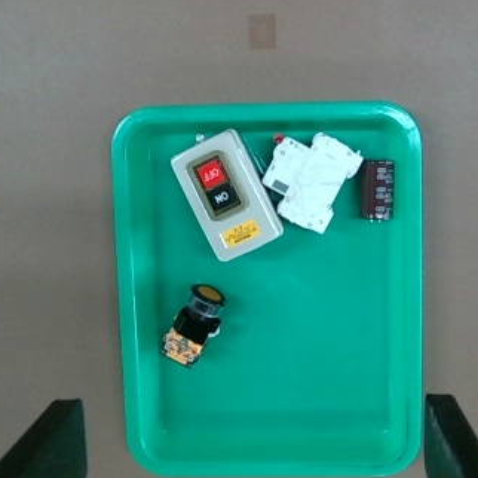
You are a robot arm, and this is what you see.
Ignoring sideways offset, the green tray at (305, 388) is ahead of the fingertips along the gripper's pointing direction by 0.355 meters.
The button at (211, 175) lies roughly 0.312 meters from the fingertips.
The off-center distance of the green tray at (305, 388) from the gripper centerline is 0.020 meters right.
